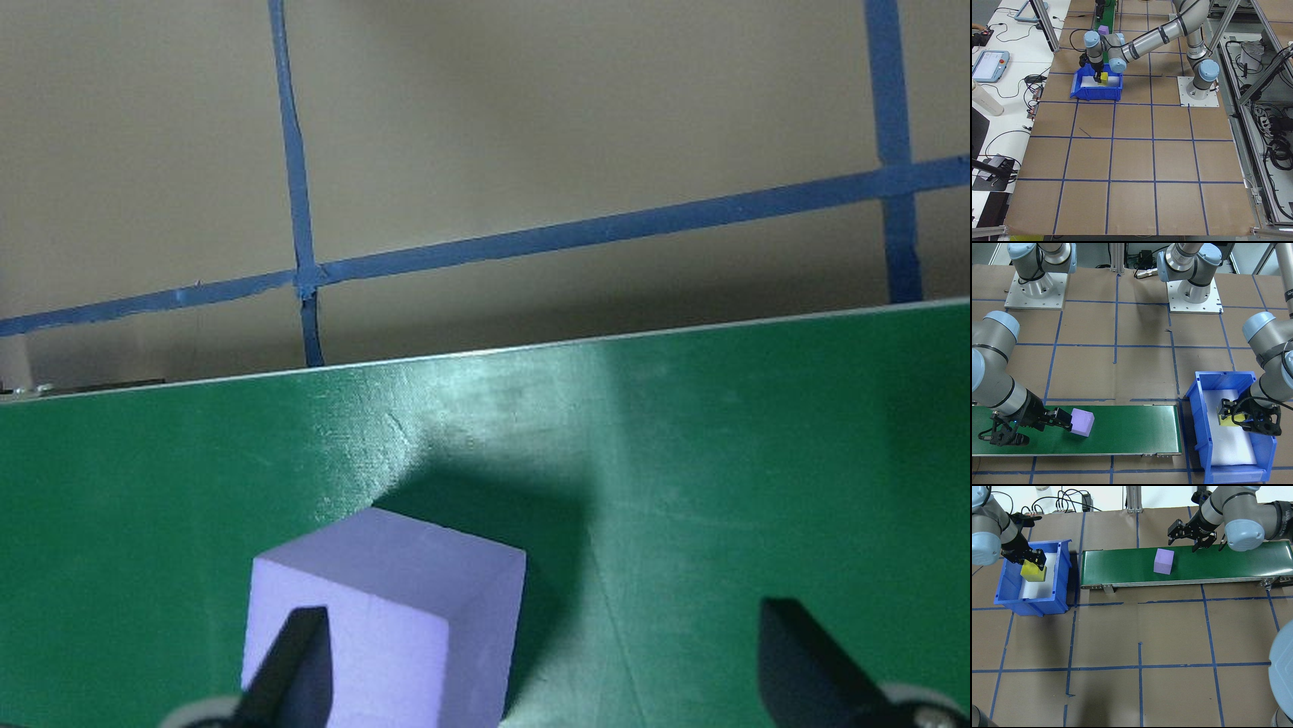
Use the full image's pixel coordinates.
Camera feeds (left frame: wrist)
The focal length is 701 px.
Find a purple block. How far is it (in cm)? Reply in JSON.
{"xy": [388, 606], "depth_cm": 17.8}
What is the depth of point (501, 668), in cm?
21.6
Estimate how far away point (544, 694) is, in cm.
22.3
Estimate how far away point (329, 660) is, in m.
0.146
